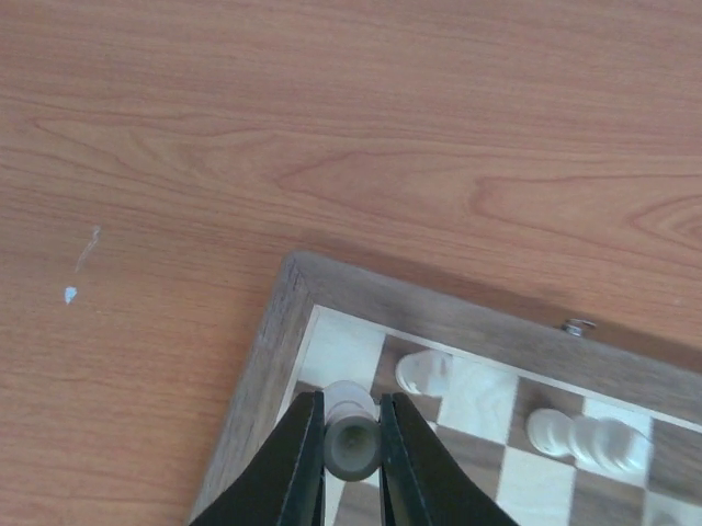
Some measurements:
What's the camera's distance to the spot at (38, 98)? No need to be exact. Around 234 millimeters.
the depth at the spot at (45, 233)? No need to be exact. Depth: 214 millimeters.
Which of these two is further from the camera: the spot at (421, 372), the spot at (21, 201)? The farther one is the spot at (21, 201).
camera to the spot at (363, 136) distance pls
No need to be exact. It's roughly 242 millimeters from the lens.
